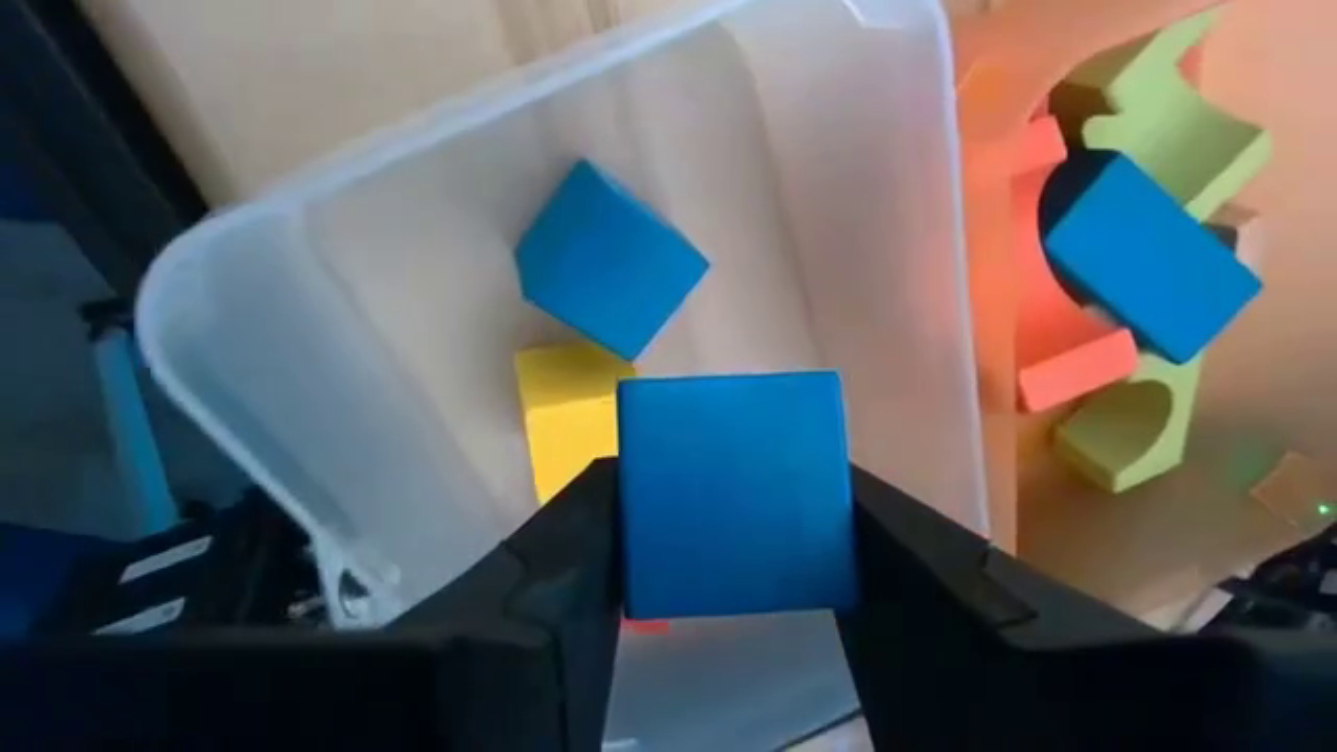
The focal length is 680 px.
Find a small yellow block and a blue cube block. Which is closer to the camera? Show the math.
Small yellow block: pixel (569, 374), depth ≈ 16.8 cm
Blue cube block: pixel (732, 439), depth ≈ 8.6 cm
Comparison: 8.6 < 16.8
Answer: blue cube block
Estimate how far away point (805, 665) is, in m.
0.23
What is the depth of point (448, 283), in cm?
16.4
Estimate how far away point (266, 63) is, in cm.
13.5
